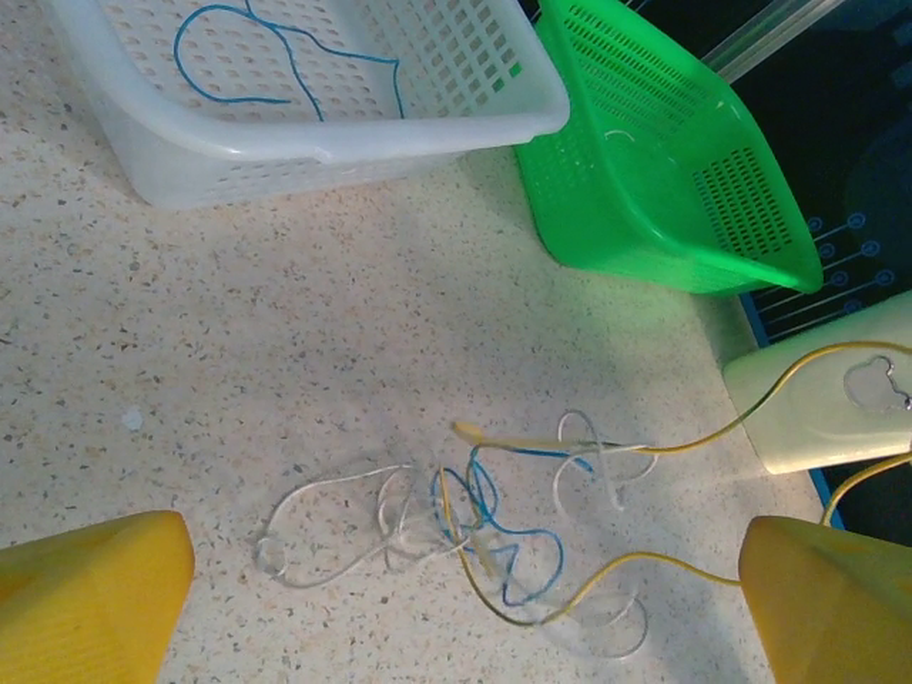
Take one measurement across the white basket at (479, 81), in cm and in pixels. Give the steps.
Real size ≈ 24.5 cm
Opposite edges: (91, 104), (567, 104)
Size in pixels = 567 - 91 = 476 px
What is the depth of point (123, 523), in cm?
8.4
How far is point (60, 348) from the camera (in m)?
0.22
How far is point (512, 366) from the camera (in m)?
0.38
